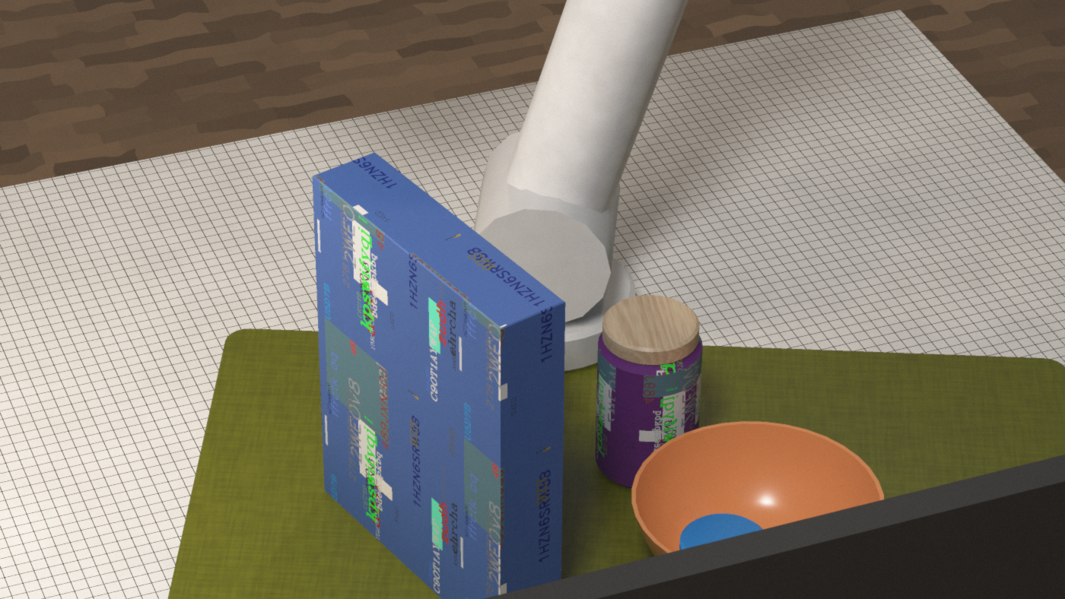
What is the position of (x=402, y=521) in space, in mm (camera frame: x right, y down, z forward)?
(-89, 153, 2217)

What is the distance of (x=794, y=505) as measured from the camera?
226.9 cm

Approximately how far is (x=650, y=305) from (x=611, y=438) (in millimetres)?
99

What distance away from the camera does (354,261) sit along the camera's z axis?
2.140 m

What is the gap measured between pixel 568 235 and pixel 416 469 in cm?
26.7

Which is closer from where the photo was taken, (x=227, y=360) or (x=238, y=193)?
(x=227, y=360)

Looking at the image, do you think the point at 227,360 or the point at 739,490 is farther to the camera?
the point at 227,360

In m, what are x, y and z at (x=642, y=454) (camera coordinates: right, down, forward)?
(0.078, 0.110, 2.282)

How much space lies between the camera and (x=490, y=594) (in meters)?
2.145

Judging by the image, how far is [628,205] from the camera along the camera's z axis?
102.66 inches

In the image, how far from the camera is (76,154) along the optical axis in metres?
4.255

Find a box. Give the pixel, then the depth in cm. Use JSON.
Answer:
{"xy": [437, 386], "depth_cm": 210.4}

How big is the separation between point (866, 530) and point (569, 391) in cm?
76.7

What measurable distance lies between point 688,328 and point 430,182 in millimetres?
443

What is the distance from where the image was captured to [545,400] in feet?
6.779

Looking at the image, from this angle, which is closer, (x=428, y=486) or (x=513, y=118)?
(x=428, y=486)

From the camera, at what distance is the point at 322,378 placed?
2.242m

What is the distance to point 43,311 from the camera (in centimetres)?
248.2
